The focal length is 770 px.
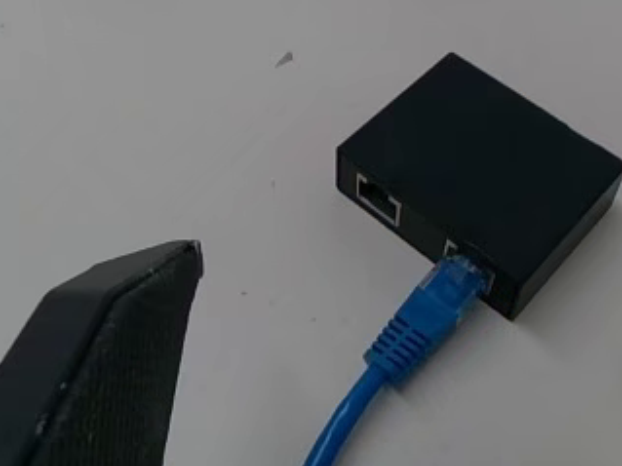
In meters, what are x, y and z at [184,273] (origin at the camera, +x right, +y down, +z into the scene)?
(-0.016, 0.005, 0.099)

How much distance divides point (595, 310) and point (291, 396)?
72mm

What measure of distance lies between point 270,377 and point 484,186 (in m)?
0.065

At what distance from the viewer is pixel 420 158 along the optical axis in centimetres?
18.3

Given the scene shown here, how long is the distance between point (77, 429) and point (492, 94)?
149mm

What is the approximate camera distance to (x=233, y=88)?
215 millimetres

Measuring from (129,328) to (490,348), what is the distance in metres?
0.109

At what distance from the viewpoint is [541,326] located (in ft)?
0.565

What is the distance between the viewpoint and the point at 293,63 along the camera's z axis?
220mm

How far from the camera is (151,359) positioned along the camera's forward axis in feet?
0.282

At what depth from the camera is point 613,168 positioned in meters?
0.176

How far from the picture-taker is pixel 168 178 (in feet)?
0.655

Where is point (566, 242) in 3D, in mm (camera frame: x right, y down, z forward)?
(58, 2, 171)

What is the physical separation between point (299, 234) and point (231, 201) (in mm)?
20

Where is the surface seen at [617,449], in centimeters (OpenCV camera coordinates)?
(6.3, 4.5, 15.5)

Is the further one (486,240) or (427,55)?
(427,55)

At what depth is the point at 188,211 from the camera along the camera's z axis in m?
0.194

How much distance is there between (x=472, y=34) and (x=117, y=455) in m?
0.180

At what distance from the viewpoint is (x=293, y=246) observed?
18.7 cm
